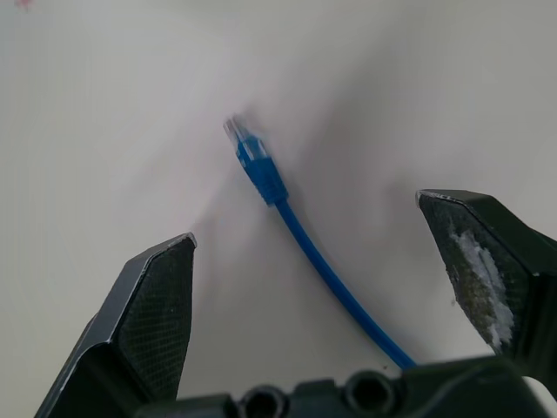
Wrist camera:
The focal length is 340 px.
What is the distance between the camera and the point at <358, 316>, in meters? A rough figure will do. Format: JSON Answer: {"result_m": 0.10}
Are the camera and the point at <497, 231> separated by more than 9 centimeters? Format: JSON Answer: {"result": false}
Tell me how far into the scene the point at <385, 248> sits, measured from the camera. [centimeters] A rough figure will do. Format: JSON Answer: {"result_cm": 11}
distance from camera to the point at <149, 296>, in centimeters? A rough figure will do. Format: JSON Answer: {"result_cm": 7}
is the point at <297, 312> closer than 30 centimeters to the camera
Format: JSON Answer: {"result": true}
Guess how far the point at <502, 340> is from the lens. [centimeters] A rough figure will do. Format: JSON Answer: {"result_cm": 7}
